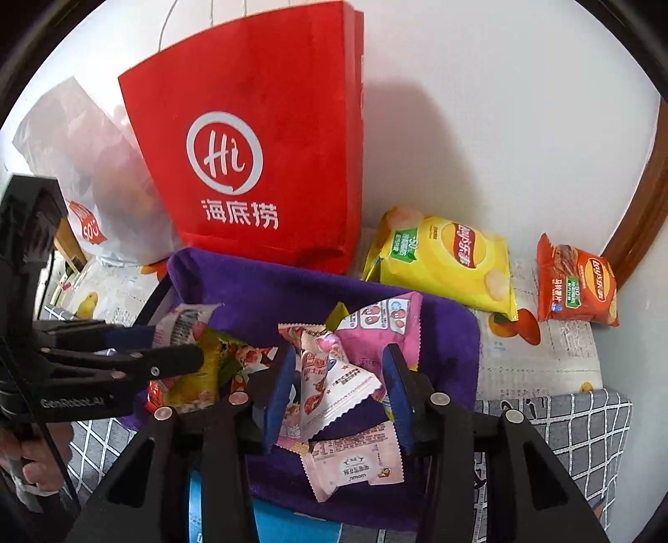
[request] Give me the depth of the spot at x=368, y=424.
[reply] 7.4 inches
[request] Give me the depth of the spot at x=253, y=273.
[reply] 10.6 inches
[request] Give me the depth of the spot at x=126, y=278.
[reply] 11.8 inches
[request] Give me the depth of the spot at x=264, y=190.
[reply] 8.2 inches
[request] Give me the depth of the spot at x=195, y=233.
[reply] 10.9 inches
